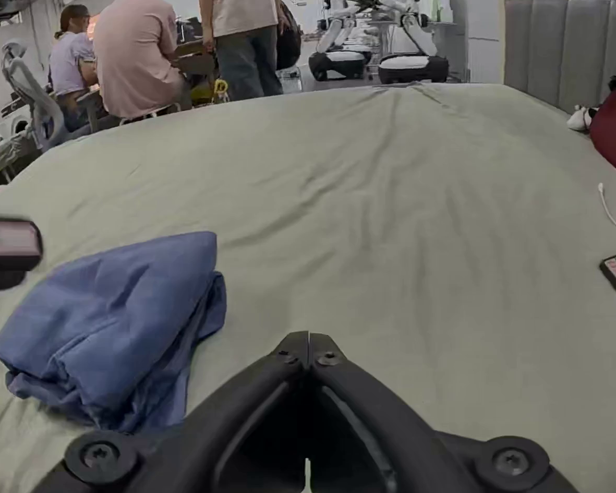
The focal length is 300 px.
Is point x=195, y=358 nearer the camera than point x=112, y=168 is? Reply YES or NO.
YES.
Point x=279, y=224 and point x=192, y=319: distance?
Roughly 161 mm.
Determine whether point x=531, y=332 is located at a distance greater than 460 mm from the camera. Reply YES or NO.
NO.
